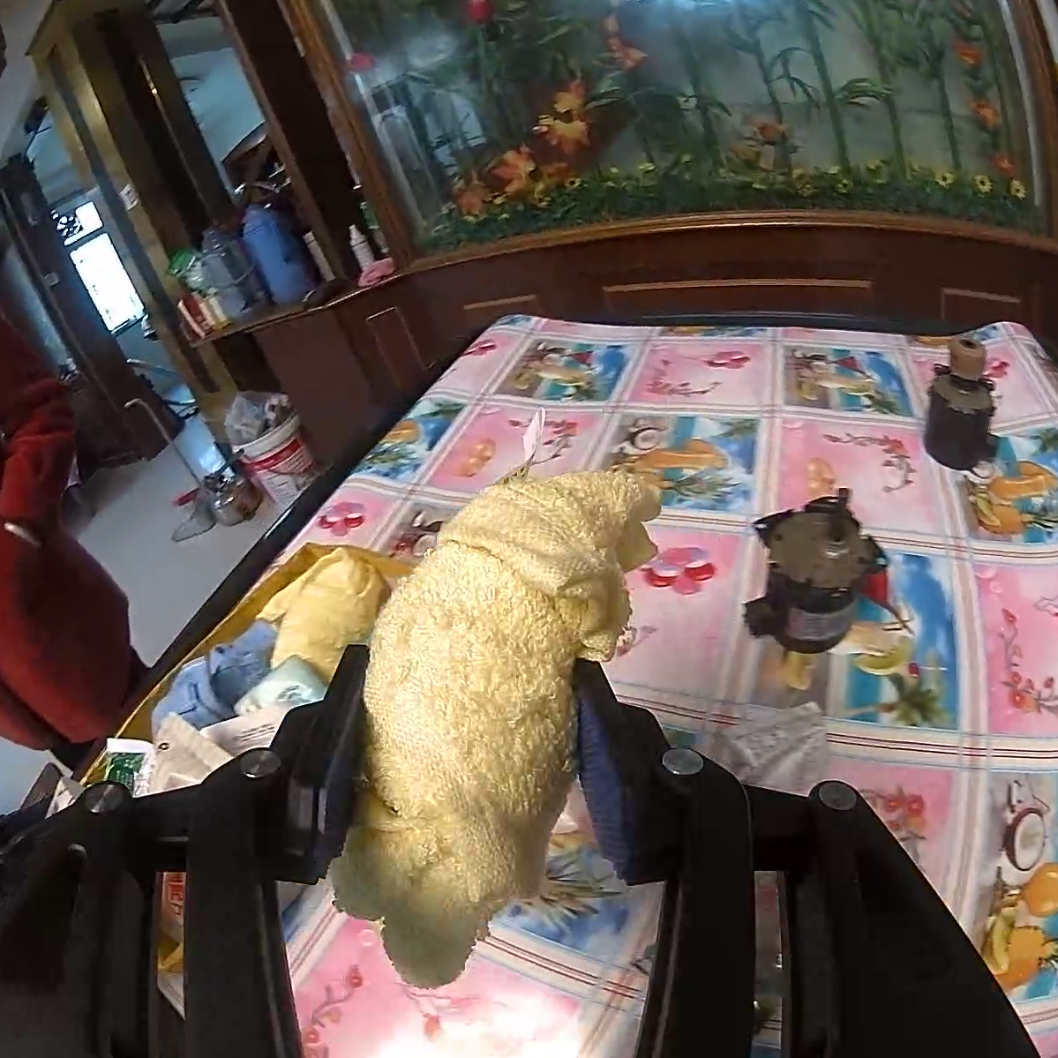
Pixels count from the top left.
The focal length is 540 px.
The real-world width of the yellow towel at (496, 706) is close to 42 millimeters.
